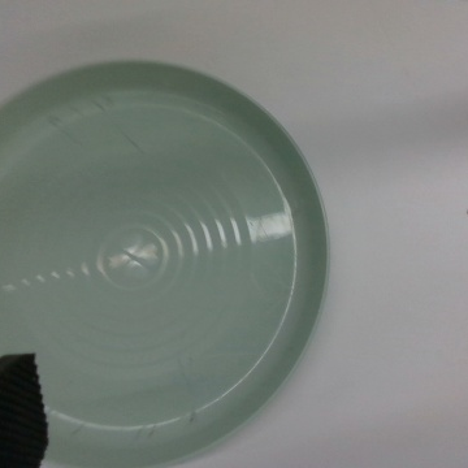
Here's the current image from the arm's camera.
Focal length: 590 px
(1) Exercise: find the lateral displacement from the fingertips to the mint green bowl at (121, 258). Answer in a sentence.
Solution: The arm's lateral step to align the jaws with the mint green bowl at (121, 258) is 7.2 cm to the left.
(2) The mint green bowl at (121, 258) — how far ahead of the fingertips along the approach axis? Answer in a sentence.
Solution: Moving straight along its axis, the tool tip reaches the level of the mint green bowl at (121, 258) after 14.6 cm.
